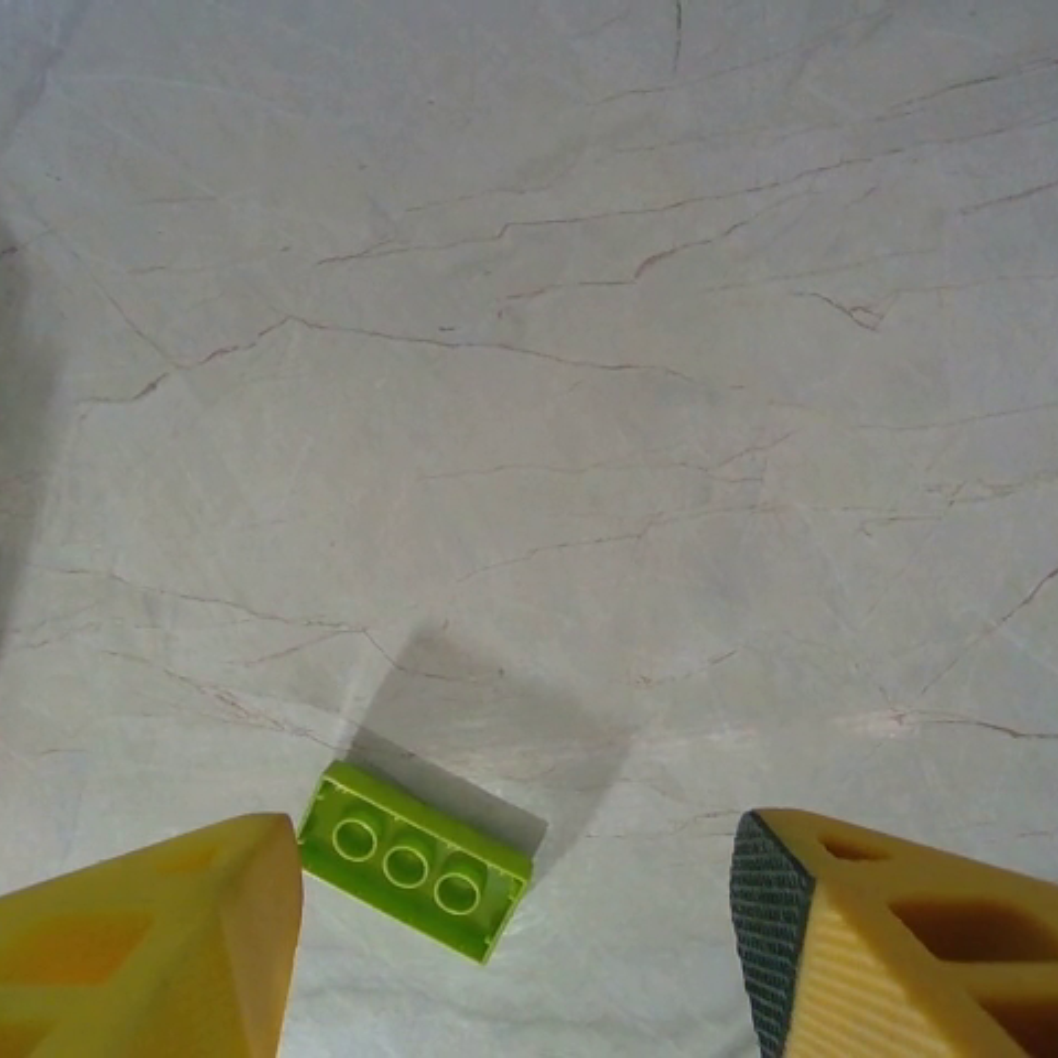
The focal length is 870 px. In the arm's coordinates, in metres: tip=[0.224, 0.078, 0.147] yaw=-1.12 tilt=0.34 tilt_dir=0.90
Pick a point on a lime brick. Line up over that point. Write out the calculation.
Lime brick: at (415, 860)
Going straight down, the gripper lands at: (593, 584)
Error right in the image ~ -0.050 m
Error up in the image ~ -0.080 m
Image right, in the arm's axes = (cos(yaw), sin(yaw)) = (cos(-1.12), sin(-1.12)) = (0.436, -0.900)
Image up, in the arm's axes = (-sin(yaw), cos(yaw)) = (0.900, 0.436)
Move = error right * image right + error up * image up = -0.050 * (0.436, -0.900) + (-0.080) * (0.900, 0.436) = (-0.094, 0.010) m
Target = tip + move = (0.224, 0.078) + (-0.094, 0.010) = (0.130, 0.088) m
Length of the move = sqrt((-0.094)**2 + 0.010**2) = 0.095 m
Lined up to begin with (within 0.02 m)? 0.095 >= 0.02, so no
